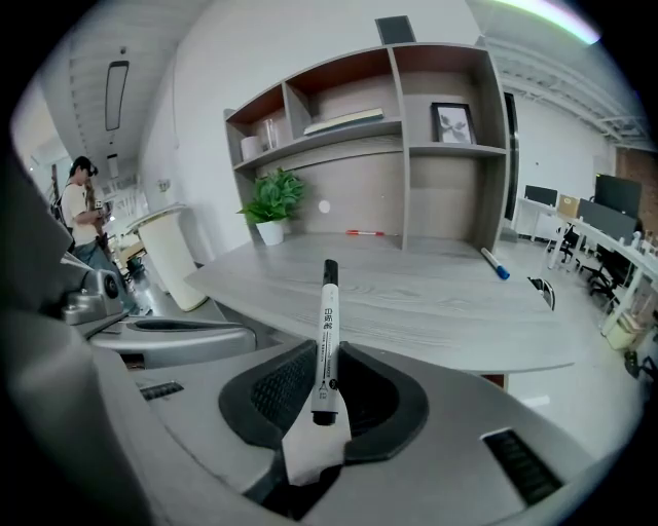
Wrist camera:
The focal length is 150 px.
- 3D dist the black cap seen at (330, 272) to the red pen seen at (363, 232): 46 centimeters
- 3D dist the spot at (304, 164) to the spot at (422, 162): 40 centimeters
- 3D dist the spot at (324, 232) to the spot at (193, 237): 158 centimeters
